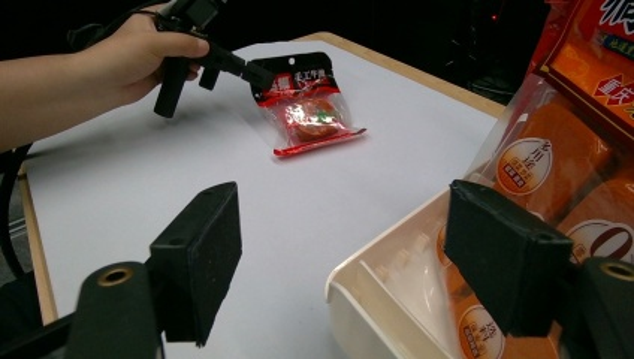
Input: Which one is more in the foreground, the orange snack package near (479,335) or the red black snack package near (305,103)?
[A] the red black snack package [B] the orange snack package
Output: [B]
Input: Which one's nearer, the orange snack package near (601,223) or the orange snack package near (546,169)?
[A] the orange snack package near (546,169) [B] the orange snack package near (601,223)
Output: [B]
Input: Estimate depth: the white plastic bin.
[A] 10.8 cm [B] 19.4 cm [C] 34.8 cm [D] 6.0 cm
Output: [B]
